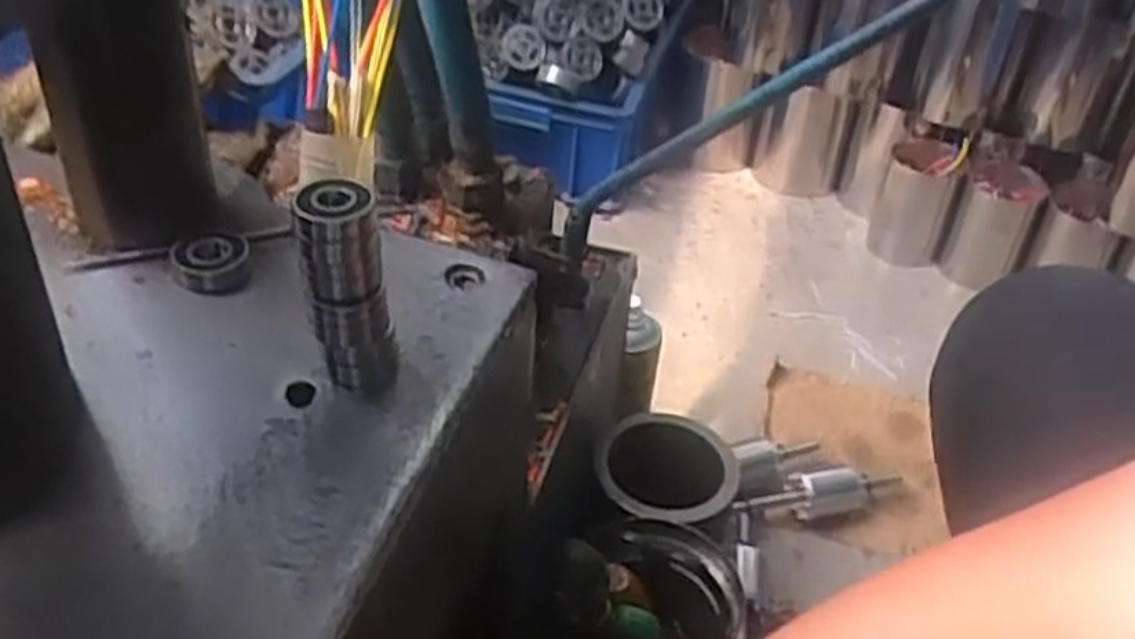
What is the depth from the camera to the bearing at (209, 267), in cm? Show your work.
Edges: (169, 261), (251, 261)
True size parallel to the image plane ≈ 3.7 cm
Size in pixels = 251 - 169 = 82 px
Focal length ≈ 1060 px
Depth = focal length · true size / size in pixels = 1060 · 3.7 / 82 = 47.8 cm
